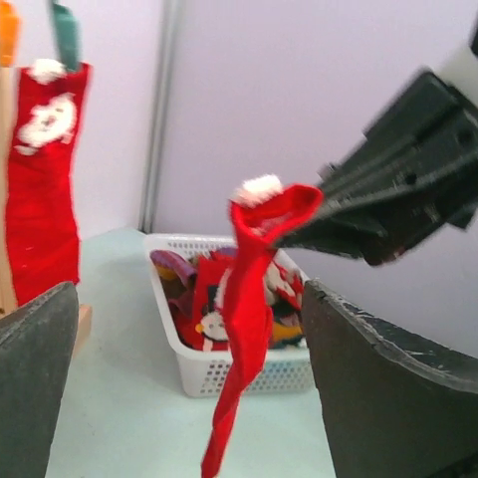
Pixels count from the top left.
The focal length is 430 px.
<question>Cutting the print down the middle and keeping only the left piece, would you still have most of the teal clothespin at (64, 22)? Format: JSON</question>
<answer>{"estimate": "yes"}</answer>
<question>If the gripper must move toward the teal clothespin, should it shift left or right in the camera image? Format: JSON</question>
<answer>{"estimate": "left"}</answer>
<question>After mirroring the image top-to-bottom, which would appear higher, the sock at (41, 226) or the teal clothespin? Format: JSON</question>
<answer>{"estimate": "the sock"}</answer>
